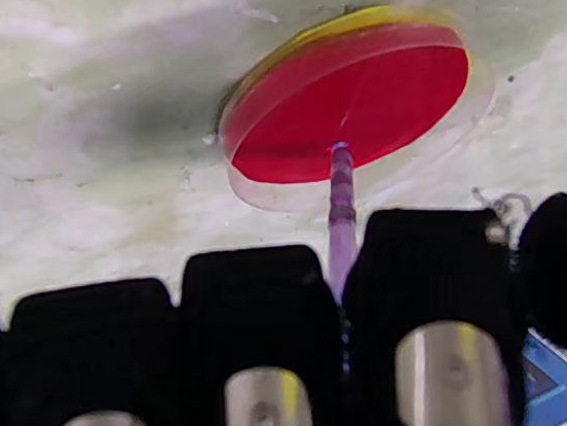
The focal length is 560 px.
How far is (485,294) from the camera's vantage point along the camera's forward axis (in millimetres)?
70

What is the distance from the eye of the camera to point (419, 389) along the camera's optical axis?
0.063 meters

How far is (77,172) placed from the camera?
16.7cm

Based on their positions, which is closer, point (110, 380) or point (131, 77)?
point (110, 380)

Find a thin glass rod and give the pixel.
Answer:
(341, 201)

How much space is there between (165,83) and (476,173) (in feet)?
0.579

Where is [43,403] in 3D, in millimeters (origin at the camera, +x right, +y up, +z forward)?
(-27, -21, 61)

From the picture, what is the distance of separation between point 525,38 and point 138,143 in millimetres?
127

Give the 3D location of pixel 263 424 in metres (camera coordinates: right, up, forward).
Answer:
(-0.002, -0.023, 0.062)

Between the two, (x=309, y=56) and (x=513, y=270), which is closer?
(x=513, y=270)

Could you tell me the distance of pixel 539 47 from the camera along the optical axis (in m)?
0.191

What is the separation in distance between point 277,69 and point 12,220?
0.099 m

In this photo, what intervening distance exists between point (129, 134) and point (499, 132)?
15.7cm

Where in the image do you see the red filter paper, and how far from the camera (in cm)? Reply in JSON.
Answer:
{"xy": [356, 105], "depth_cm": 16.8}

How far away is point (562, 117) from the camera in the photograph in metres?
0.248

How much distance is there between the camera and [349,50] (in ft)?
0.468

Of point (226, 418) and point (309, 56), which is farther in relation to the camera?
point (309, 56)

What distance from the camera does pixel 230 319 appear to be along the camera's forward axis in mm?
70

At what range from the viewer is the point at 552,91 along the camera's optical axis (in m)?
0.222
